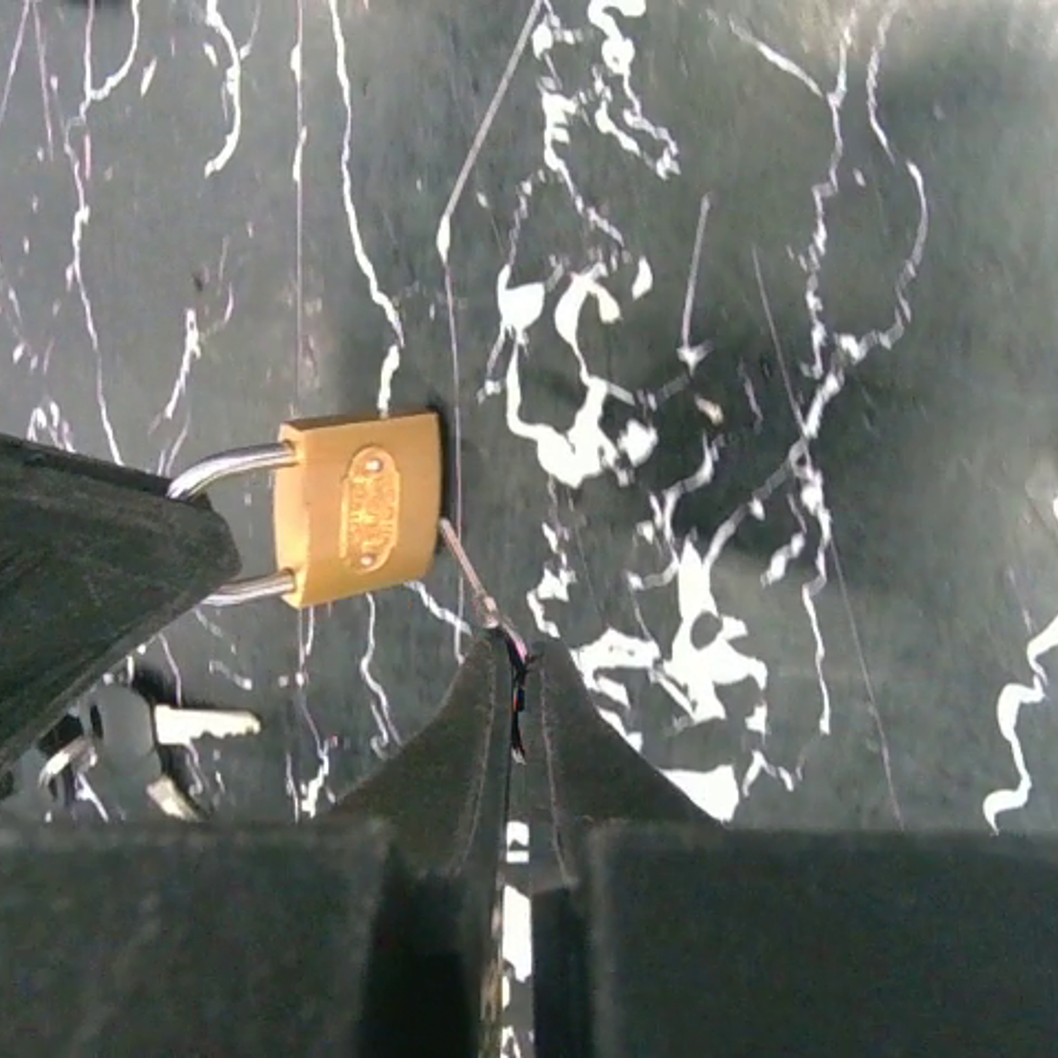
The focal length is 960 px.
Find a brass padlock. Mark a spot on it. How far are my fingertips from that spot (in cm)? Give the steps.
Where the fingertips would meet: at (520, 661), depth ≈ 14.9 cm
Brass padlock: at (353, 461), depth ≈ 18.1 cm
Forward = object depth - fingertip depth = 18.1 - 14.9 = 3.2 cm
Right of the fingertips ≈ -3.2 cm
Down from the fingertips ≈ -3.4 cm
Total distance = √(forward² + right² + down²) = √(3.2² + (-3.2)² + (-3.4)²) = 5.7 cm
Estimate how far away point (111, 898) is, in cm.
3.2
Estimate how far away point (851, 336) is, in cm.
16.3
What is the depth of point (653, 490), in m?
0.187
